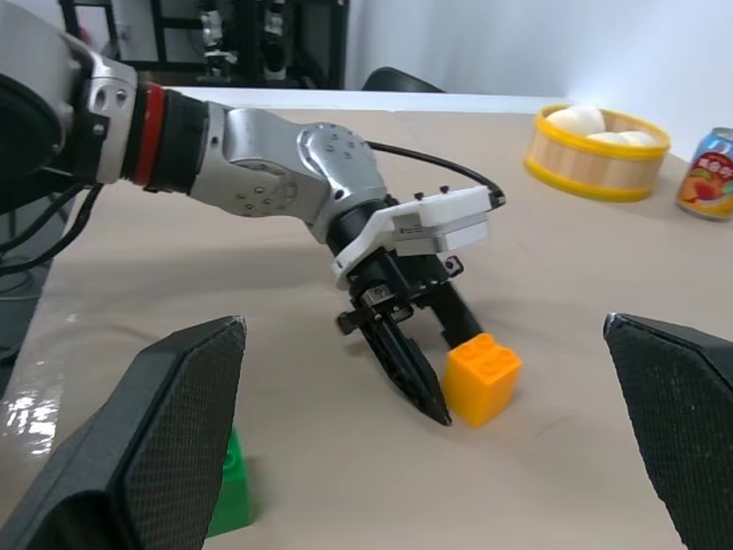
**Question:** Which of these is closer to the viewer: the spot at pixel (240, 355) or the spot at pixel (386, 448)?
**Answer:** the spot at pixel (240, 355)

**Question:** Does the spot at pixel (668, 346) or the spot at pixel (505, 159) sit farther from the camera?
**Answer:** the spot at pixel (505, 159)

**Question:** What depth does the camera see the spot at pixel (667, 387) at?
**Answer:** 3.2 inches

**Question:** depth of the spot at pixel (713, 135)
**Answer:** 22.2 inches

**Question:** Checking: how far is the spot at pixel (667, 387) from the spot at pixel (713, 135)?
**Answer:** 24.0 inches

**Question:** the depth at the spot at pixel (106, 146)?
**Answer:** 10.6 inches

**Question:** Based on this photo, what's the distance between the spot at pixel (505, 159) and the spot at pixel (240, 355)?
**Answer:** 24.9 inches

